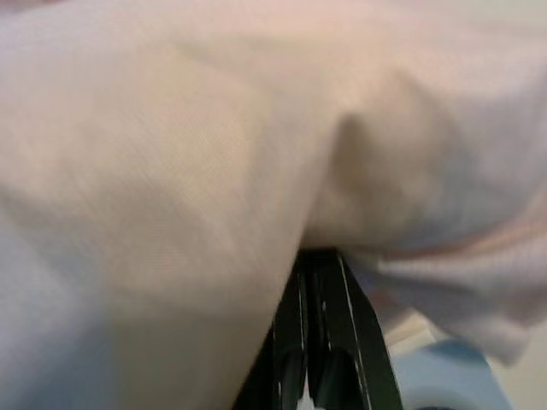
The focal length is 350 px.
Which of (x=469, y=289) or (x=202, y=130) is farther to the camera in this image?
(x=469, y=289)

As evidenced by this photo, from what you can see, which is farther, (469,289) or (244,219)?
(469,289)

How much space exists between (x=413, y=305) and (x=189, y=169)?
0.245 feet

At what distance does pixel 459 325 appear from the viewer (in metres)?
0.098

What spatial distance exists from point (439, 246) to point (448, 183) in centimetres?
1.8

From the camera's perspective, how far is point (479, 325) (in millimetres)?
96

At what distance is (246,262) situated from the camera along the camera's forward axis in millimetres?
59

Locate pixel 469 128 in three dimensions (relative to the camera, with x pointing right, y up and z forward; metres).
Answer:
(0.038, 0.015, 0.069)

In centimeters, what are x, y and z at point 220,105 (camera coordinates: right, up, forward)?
(-1.0, 1.7, 6.0)

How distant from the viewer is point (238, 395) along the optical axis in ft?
0.208

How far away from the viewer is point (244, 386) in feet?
0.207

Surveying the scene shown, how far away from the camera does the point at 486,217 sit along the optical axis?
7.9cm

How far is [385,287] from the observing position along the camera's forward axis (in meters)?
0.091

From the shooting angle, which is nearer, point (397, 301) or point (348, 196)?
point (348, 196)

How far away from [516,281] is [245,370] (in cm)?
6.7

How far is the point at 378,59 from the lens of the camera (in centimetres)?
6.6

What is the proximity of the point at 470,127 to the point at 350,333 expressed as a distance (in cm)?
4.7

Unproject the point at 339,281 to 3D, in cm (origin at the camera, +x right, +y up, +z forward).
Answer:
(1.3, -1.6, 7.4)

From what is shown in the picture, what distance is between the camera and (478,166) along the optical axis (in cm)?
7.3

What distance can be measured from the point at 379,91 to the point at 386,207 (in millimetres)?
24

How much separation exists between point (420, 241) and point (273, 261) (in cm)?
3.8
